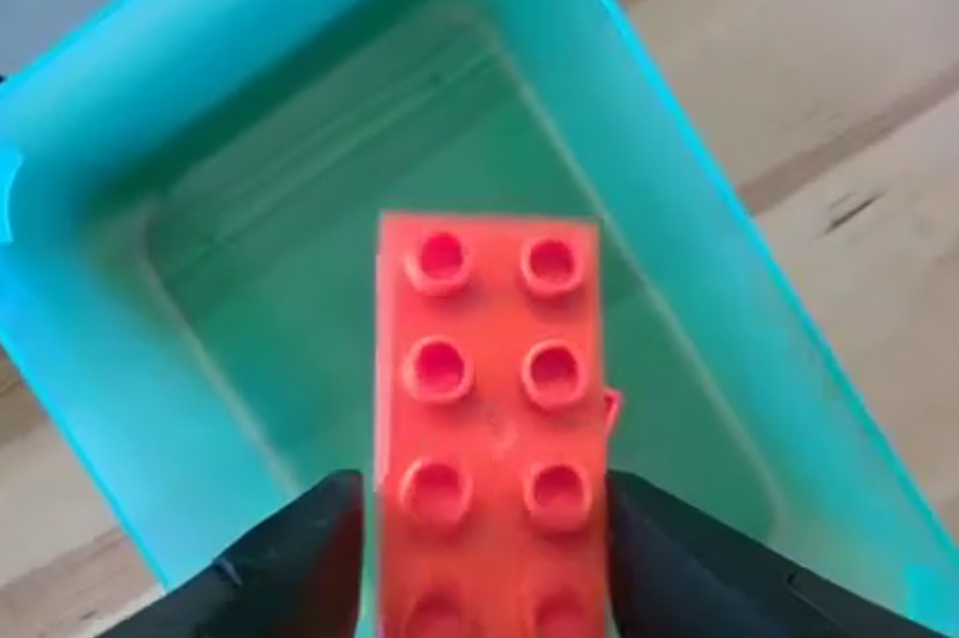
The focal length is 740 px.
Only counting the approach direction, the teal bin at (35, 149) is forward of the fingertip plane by 64 millimeters.
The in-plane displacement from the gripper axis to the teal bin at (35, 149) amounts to 92 millimeters to the left and 49 millimeters up.
